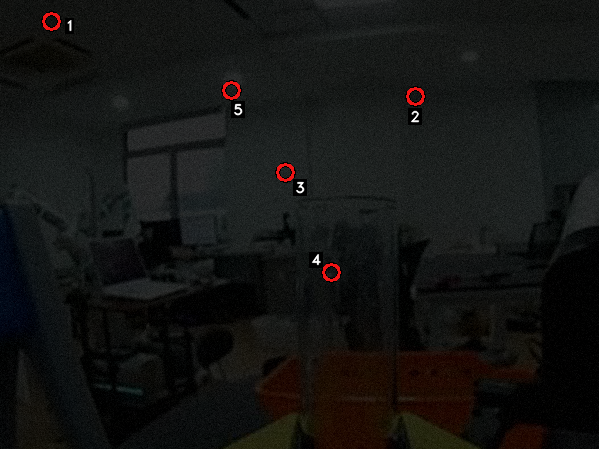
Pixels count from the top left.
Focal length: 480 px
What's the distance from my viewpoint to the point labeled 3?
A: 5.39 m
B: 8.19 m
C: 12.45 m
A
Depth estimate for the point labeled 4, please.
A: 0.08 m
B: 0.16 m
A
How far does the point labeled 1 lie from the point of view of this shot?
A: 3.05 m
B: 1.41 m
A
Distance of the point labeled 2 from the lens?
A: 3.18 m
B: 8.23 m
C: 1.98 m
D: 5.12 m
D
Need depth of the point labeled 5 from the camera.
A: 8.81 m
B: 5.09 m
B
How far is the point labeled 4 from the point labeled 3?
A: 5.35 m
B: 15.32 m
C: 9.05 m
A
